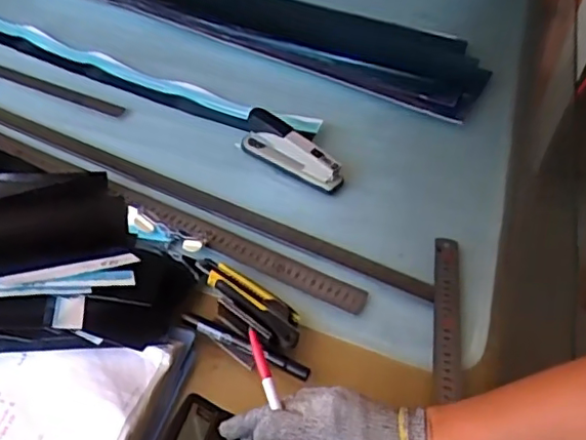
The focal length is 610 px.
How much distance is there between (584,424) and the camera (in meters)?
0.433

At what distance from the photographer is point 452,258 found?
72.7 cm

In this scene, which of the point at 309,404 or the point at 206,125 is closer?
the point at 309,404

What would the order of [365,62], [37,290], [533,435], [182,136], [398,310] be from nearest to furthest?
1. [533,435]
2. [37,290]
3. [398,310]
4. [182,136]
5. [365,62]

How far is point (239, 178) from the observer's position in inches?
33.45

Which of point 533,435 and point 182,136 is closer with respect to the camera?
point 533,435

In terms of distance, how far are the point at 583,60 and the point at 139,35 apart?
1525 mm

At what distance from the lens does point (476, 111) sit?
98.3cm

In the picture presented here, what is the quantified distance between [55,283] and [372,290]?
1.109 feet

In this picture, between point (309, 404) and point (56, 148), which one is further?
point (56, 148)

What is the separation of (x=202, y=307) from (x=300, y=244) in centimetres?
15.1

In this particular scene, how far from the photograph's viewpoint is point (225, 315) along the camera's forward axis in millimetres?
631

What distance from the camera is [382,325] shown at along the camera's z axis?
2.157ft

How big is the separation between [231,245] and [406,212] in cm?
24.0

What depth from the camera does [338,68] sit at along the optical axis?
1.013 m

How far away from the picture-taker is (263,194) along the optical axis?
0.842m

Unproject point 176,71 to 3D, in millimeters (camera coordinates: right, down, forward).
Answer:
(-198, -253, 1038)

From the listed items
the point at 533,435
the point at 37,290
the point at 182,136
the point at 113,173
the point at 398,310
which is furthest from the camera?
the point at 182,136

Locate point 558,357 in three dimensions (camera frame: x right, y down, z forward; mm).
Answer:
(635, 329, 1491)

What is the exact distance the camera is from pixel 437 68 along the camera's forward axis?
1.066m

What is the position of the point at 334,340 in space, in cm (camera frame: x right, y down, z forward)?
(4.4, 12.7, 64.8)

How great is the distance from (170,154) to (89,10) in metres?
0.481

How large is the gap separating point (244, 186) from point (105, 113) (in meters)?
0.238
